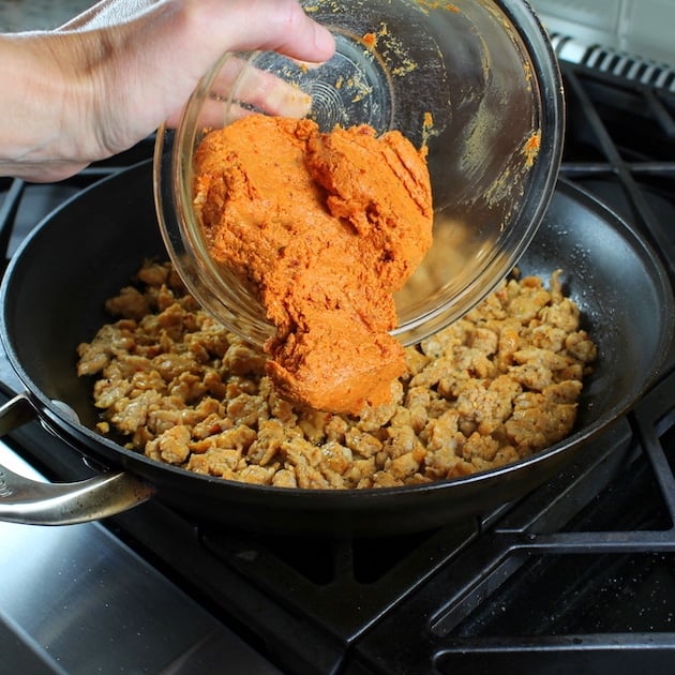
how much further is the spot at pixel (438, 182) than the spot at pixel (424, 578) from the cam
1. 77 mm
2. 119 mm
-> 1. 77 mm
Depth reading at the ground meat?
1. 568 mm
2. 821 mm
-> 1. 568 mm
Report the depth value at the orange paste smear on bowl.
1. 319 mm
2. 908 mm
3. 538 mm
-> 3. 538 mm
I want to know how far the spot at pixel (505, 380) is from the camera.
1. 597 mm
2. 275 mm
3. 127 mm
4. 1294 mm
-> 1. 597 mm
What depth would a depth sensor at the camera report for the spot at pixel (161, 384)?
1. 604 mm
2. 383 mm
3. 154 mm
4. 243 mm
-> 1. 604 mm
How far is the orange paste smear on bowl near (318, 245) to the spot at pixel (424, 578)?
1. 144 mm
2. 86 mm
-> 1. 144 mm
